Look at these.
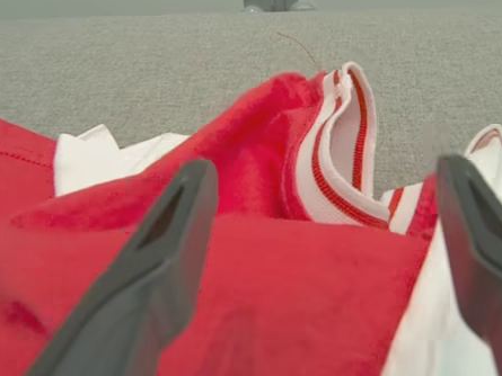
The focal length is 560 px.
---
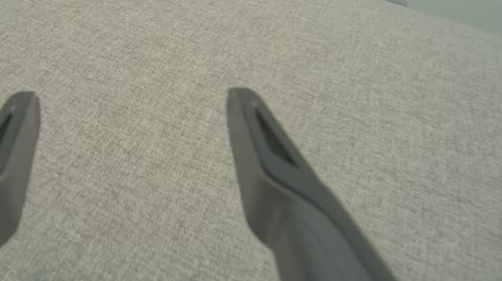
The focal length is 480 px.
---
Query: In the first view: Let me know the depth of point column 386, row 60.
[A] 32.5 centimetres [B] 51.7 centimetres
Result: A
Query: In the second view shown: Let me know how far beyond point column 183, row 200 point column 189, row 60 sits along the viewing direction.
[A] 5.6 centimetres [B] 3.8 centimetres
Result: A
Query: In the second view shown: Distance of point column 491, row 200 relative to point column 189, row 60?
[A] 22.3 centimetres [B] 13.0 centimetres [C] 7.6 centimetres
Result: B
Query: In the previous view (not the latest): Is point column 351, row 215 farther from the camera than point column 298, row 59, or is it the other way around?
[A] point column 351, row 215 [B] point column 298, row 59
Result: B
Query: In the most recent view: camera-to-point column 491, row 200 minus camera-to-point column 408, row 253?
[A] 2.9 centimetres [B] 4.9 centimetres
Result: A
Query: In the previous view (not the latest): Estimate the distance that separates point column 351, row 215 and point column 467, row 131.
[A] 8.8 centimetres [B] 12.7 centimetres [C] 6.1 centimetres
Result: B
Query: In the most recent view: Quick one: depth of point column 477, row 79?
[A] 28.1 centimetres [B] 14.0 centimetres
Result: A
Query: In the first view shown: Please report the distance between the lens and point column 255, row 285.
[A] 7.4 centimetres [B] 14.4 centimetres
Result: B
